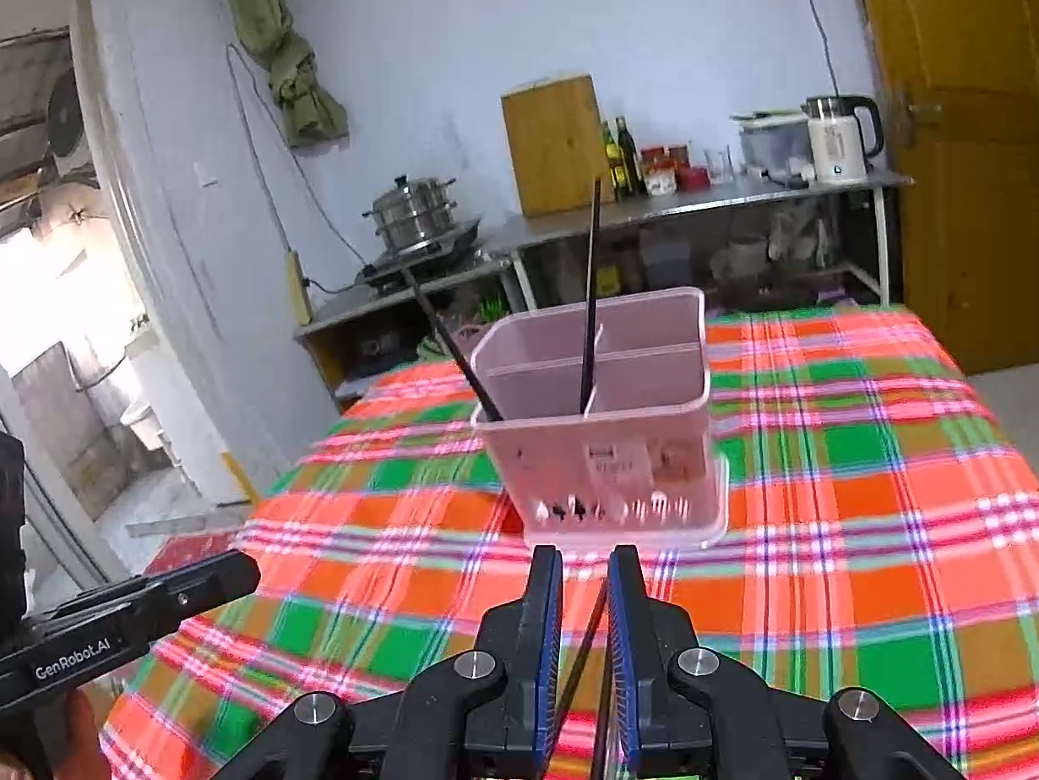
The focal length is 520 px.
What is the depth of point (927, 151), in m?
1.084
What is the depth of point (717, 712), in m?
0.068
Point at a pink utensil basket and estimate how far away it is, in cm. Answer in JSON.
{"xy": [633, 469], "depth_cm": 31.2}
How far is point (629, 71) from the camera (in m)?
1.392
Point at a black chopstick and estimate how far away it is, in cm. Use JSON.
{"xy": [585, 385], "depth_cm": 32.7}
